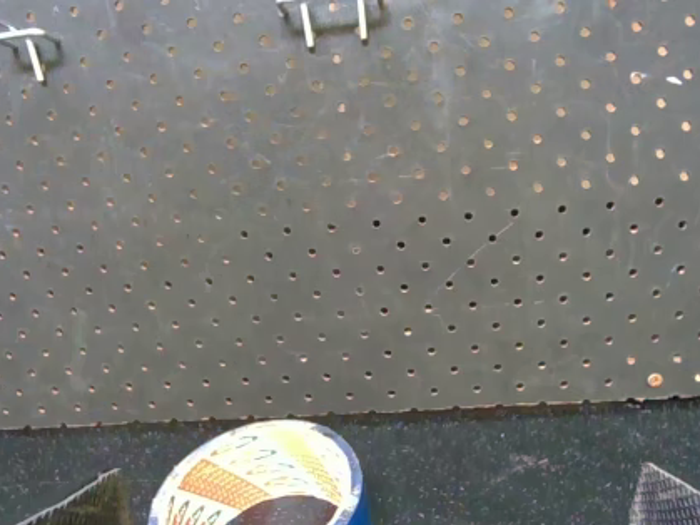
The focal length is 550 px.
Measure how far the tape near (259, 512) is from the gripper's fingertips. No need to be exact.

Close to 21 centimetres.

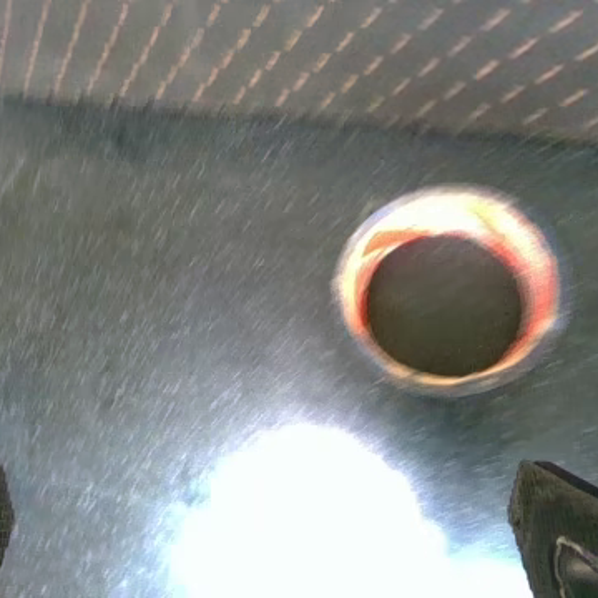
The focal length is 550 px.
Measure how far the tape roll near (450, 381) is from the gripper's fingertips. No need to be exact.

Close to 18 centimetres.

